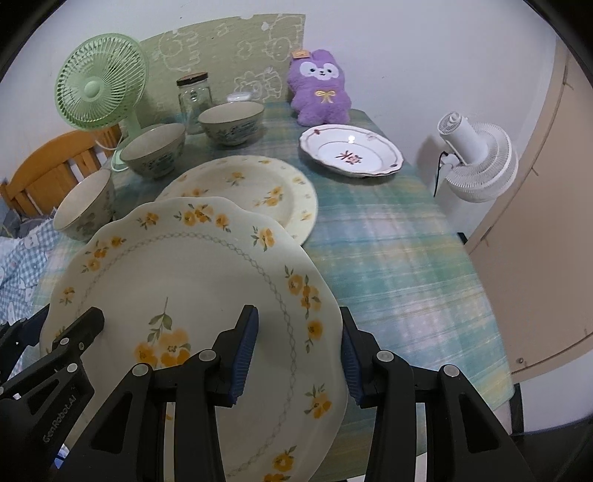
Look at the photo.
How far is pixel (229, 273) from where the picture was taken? 14.5 cm
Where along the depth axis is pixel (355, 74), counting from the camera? 46.3 cm
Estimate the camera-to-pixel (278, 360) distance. 12.2 cm
